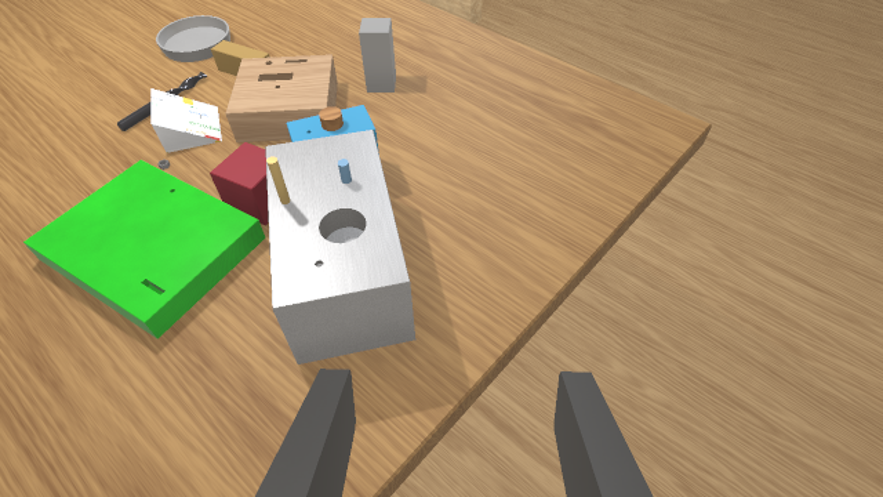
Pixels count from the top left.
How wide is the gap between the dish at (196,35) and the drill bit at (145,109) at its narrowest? 37 mm
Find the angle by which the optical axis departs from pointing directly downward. 40°
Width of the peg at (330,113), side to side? 20 mm
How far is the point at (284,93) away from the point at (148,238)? 211 mm
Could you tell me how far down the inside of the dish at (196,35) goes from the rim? 13 mm
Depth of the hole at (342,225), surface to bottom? 22 mm
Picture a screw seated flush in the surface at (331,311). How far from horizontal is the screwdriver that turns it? 0°
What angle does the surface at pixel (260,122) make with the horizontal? 90°
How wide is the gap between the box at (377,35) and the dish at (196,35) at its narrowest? 203 mm
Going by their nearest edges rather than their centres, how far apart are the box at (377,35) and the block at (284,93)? 36 mm
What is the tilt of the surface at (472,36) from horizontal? 0°
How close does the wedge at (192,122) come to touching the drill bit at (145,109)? 14 mm
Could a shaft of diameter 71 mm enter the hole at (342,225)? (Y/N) N
